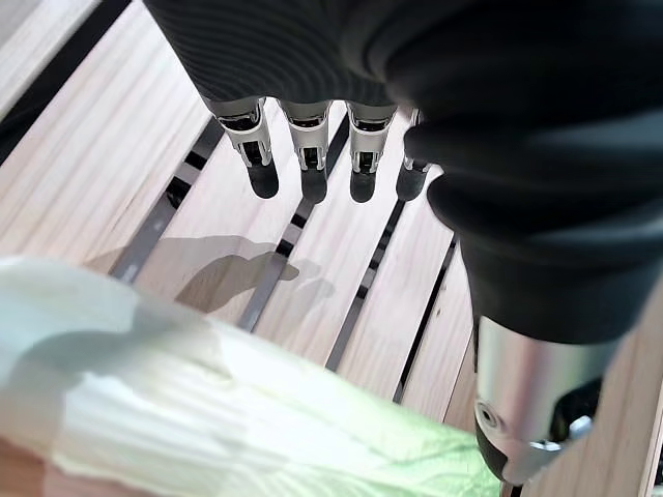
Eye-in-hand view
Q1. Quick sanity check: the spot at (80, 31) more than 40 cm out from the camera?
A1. no

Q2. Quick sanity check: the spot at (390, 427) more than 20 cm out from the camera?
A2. no

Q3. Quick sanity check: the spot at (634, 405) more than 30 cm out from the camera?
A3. no

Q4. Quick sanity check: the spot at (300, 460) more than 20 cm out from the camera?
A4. no

